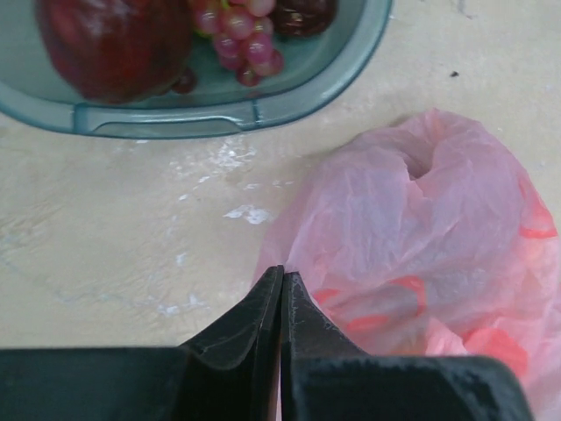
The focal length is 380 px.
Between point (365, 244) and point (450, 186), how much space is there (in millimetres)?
67

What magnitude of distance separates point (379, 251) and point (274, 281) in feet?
0.34

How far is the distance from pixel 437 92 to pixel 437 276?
5.64 inches

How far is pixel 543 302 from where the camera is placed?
22.7 centimetres

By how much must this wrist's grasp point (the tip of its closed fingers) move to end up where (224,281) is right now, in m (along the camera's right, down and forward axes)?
(-0.048, 0.034, 0.171)

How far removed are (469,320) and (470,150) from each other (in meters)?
0.11

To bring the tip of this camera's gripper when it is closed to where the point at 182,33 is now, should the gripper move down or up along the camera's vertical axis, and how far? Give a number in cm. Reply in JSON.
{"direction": "up", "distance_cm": 11.7}

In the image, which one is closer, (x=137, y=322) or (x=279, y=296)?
(x=279, y=296)

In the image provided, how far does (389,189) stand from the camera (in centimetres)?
21.6

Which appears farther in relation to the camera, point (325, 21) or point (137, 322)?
point (137, 322)

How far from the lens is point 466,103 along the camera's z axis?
0.28 metres

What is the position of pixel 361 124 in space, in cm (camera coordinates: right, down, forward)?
(6.2, -6.6, 28.5)

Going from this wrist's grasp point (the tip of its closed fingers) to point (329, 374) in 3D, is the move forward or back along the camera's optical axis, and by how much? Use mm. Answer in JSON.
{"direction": "back", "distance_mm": 117}

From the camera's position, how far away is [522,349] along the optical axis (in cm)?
22.1

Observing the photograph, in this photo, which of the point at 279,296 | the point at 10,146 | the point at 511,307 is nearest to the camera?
the point at 279,296

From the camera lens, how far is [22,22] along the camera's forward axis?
23.4 cm

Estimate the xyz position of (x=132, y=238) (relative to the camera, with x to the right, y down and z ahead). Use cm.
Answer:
(-12.0, 2.3, 31.4)

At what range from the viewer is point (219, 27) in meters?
0.22

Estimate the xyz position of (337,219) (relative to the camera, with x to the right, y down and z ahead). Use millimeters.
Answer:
(33, 5, 210)

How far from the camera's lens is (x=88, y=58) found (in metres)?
0.18

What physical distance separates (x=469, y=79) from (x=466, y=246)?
0.438ft

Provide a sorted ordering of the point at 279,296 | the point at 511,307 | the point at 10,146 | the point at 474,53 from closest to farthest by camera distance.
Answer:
the point at 279,296, the point at 511,307, the point at 474,53, the point at 10,146

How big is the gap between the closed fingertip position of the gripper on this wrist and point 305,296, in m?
0.04

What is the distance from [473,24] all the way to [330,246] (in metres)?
0.20

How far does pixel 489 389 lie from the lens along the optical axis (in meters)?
0.03

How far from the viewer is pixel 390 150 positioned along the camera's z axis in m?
0.27
